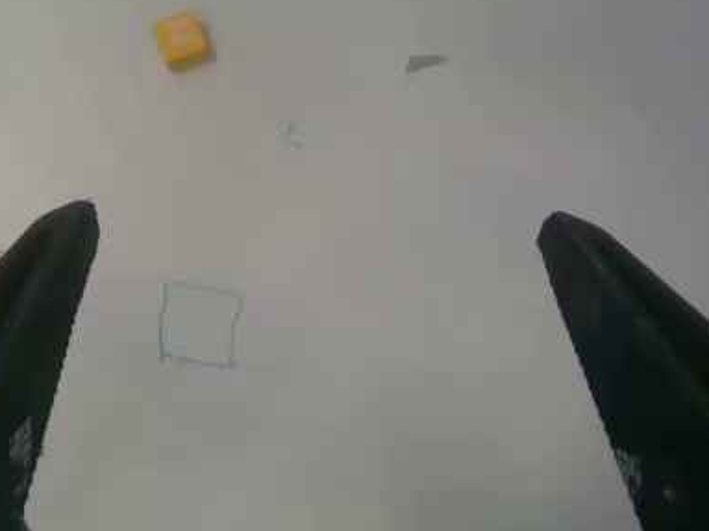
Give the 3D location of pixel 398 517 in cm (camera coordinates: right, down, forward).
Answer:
(2.6, 15.7, 38.4)

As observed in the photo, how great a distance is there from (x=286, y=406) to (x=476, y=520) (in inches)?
5.45

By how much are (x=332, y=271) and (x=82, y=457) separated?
0.198 metres

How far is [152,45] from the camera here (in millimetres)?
394

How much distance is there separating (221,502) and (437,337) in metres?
0.172

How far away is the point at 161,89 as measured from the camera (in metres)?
0.392

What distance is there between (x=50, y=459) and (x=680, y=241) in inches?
17.09

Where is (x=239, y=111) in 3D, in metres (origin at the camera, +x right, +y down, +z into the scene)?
(-0.078, -0.104, 0.398)

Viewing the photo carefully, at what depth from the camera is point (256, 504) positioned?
0.372 m

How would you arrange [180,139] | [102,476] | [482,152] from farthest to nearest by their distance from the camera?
[482,152]
[180,139]
[102,476]

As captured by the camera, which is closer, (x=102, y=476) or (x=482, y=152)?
(x=102, y=476)

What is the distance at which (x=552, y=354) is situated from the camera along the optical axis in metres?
0.411

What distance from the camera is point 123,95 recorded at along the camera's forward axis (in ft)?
1.271

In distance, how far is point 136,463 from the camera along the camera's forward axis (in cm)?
36.3

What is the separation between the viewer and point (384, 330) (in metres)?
0.397

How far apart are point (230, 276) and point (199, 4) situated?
0.628ft

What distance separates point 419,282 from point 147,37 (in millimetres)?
248

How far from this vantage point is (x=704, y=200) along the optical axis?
17.23 inches

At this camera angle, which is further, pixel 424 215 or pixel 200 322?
pixel 424 215

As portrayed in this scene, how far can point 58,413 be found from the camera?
0.359 m

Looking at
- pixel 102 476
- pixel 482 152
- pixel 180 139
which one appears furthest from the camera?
pixel 482 152

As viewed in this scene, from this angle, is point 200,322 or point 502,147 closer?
point 200,322

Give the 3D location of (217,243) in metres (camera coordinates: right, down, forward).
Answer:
(-0.091, -0.015, 0.386)
